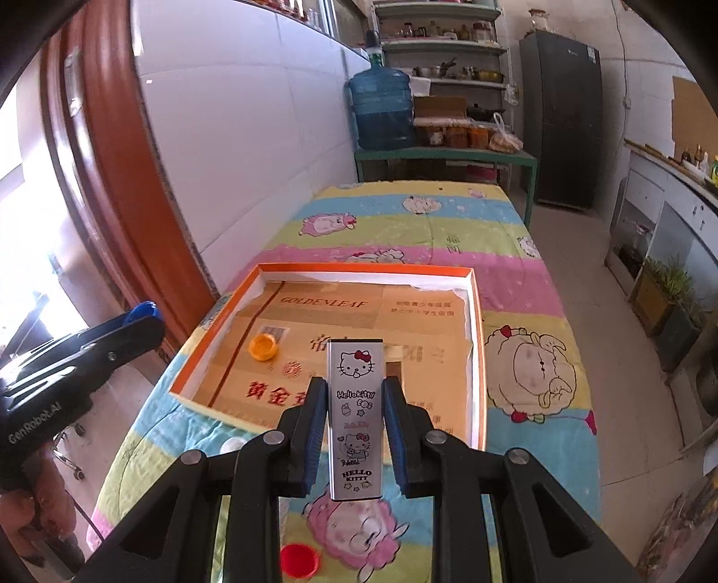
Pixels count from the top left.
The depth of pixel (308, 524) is 6.5 in.
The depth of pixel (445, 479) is 2.4 in.
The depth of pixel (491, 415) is 8.3 in.
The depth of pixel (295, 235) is 20.4 in.
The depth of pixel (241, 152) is 16.2 in.
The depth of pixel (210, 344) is 11.7 in.
